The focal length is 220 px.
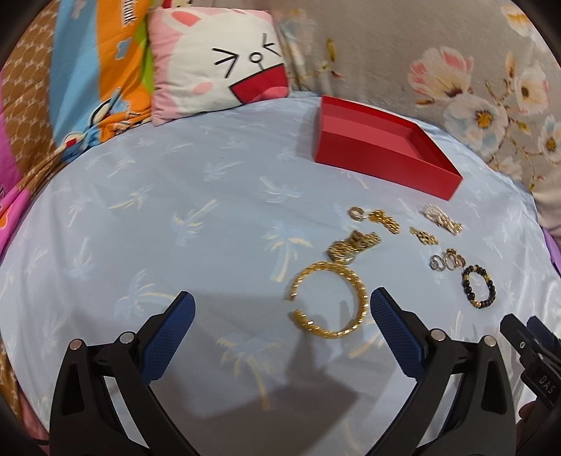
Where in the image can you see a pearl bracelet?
(442, 219)

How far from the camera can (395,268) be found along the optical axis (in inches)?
6.81

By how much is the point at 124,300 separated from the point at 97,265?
0.168 ft

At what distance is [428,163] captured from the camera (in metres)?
0.245

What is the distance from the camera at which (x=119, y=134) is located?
31.9 cm

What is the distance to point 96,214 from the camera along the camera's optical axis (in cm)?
17.5

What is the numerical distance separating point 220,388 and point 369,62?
2.212 feet

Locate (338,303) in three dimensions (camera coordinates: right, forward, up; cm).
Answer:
(4.2, 14.7, -5.5)

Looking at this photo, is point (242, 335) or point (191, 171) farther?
point (191, 171)

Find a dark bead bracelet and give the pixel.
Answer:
[479,286]

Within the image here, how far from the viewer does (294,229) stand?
0.192 meters

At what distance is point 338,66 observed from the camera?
0.458 meters

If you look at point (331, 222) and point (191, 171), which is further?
point (191, 171)

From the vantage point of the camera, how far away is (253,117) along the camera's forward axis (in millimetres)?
390

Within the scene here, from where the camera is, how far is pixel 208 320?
12.8 cm

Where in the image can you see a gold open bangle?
[330,302]

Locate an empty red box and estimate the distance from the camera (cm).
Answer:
(382, 154), 25.5 cm

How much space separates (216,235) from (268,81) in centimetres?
43.2

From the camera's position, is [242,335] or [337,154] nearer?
[242,335]

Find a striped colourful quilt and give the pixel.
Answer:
(53,88)

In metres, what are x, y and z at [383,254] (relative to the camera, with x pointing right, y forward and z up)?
(0.096, 0.184, -0.024)

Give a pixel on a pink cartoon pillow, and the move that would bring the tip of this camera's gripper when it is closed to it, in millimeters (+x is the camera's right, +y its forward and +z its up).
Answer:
(217, 60), offset (-130, 204, 383)

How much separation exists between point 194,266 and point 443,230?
0.285 m
